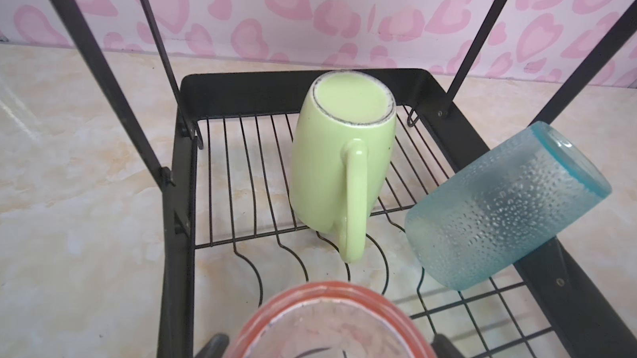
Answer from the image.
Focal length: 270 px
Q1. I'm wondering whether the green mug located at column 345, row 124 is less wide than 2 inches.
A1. No.

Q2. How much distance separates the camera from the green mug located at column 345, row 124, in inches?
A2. Roughly 6.4 inches.

